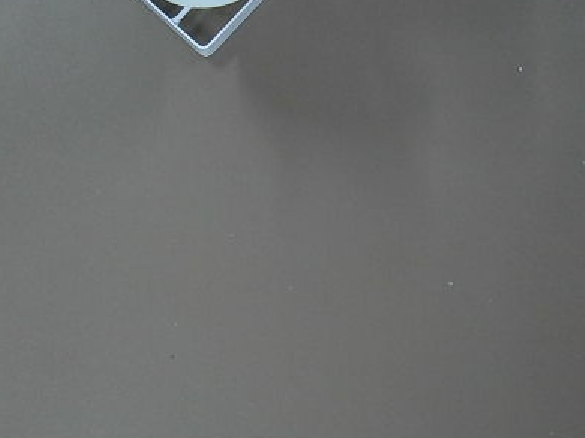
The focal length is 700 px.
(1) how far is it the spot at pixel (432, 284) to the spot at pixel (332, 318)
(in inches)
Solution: 2.3 inches
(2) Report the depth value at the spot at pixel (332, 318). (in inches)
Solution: 15.1 inches
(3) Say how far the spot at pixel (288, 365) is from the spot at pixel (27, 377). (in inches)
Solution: 5.7 inches
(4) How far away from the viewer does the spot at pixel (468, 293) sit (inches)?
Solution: 15.2 inches
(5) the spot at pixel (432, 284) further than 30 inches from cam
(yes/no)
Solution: no
